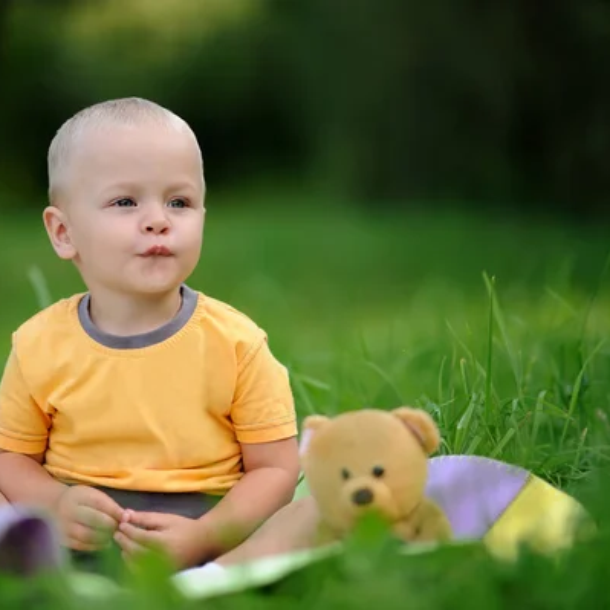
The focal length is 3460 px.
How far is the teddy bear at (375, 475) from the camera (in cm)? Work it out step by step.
Edges: (300, 444), (439, 444)
Actual size ~ 11.0 cm
Apparent size = 439 - 300 = 139 px
Distance = focal length * actual size / apparent size = 3460 * 11.0 / 139 = 273.8 cm
